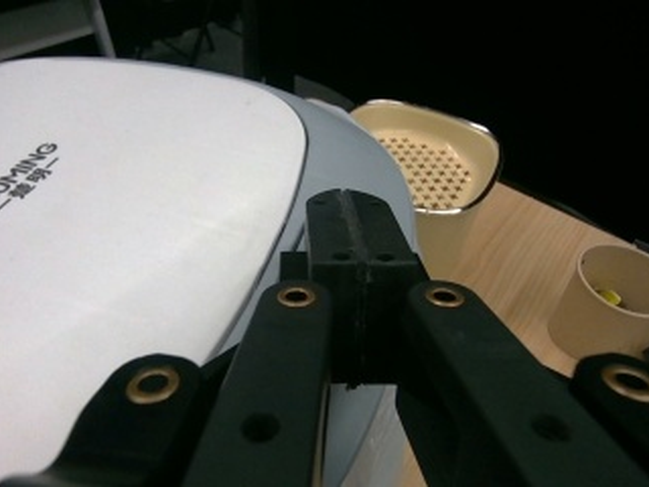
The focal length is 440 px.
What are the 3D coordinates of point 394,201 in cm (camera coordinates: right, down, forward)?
(2.1, -1.3, 13.4)

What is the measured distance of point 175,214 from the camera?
4.84 inches

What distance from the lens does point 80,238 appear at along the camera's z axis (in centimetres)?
11.5

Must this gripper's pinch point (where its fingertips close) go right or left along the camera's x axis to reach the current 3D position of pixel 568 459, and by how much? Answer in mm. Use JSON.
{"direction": "right", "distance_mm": 19}

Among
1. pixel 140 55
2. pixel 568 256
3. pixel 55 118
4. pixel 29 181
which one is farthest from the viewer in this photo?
pixel 140 55

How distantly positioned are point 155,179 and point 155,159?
0.42 inches

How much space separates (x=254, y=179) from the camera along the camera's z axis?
13.5cm

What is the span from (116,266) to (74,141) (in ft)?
0.206

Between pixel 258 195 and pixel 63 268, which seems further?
pixel 258 195

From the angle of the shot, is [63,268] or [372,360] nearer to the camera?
[372,360]

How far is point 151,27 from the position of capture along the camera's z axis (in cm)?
210.6

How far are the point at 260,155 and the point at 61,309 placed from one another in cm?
7.4

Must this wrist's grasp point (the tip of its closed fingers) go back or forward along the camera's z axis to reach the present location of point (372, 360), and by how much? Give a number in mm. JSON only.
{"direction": "back", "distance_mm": 25}

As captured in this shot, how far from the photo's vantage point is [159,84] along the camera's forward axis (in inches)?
6.91

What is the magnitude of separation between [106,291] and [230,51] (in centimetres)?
235.2

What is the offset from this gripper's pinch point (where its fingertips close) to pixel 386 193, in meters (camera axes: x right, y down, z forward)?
(0.012, -0.017, 0.025)

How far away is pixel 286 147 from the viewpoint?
0.486 ft

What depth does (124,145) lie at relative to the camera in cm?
14.5

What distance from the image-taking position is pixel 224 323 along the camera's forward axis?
10.0 cm

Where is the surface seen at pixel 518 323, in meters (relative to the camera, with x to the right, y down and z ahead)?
(0.177, 0.073, 0.405)

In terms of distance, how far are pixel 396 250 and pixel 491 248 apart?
41.4 cm

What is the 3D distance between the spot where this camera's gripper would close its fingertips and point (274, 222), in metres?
0.022

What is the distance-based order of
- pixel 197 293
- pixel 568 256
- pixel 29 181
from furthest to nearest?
pixel 568 256 > pixel 29 181 > pixel 197 293

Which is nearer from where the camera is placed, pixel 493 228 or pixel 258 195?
pixel 258 195

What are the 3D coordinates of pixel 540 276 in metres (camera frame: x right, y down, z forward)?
(0.216, 0.034, 0.445)

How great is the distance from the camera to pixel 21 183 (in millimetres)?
128

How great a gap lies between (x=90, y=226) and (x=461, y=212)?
0.255 m
